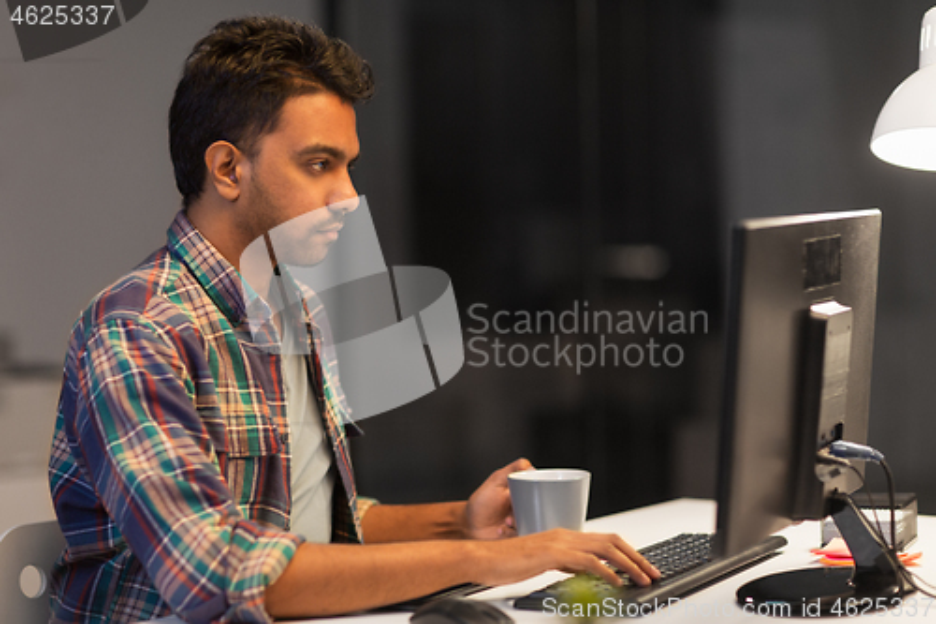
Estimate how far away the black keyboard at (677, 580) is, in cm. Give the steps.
Edge pixels: (513, 606), (786, 541)
Physical size ≈ 30.4 cm
Apparent size = √((786 − 513)² + (606 − 541)²) = 281 px
Focal length ≈ 2260 px
Depth = focal length × physical size / apparent size = 2260 × 30.4 / 281 = 244.5 cm
